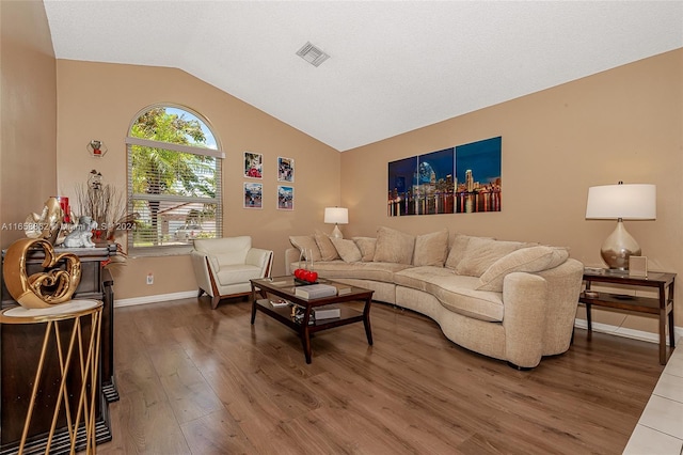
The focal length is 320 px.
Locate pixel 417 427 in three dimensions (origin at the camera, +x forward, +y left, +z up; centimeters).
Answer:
(159, -38, -99)

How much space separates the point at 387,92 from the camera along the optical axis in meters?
4.01

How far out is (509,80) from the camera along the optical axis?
334cm

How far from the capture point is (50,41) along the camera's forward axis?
3189mm

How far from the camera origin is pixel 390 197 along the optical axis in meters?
5.11

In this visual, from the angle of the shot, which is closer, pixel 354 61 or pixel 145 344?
pixel 145 344

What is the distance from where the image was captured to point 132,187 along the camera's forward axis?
13.4 ft

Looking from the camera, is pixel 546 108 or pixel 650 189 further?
pixel 546 108

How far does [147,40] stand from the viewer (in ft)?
11.7

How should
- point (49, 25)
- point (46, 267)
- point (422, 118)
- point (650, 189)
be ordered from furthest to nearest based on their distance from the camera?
point (422, 118)
point (49, 25)
point (650, 189)
point (46, 267)

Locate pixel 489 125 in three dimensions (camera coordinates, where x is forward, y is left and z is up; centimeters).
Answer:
(382, -176, 121)

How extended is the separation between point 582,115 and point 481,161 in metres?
1.04

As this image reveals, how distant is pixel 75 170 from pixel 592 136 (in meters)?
5.48

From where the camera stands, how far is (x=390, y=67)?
3.54m

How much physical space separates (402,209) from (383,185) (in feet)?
1.92

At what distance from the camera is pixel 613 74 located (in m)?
2.93

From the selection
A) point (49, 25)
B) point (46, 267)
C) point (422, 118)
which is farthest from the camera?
point (422, 118)

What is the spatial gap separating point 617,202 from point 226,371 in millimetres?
3198

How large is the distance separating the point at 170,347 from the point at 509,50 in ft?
12.9

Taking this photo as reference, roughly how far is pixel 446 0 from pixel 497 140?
1.70m

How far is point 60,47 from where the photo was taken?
135 inches

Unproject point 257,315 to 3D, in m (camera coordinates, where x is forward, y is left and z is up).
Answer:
(3.55, 0.92, -0.97)

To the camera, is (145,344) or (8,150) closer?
(8,150)
